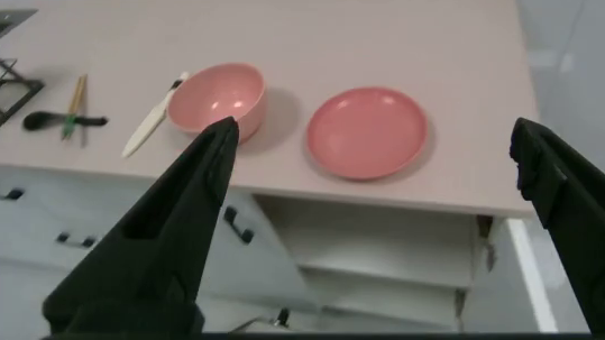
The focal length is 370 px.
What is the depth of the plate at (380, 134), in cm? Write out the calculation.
True span ≈ 17.0 cm
Edge pixels: (305, 134), (428, 134)
Span in the image = 428 - 305 = 123 px
Distance from the camera = focal length × true span / span in the image = 370 × 17.0 / 123 = 51.1 cm
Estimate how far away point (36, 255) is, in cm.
126.0
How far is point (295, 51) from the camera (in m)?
0.696
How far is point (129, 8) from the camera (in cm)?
95.2
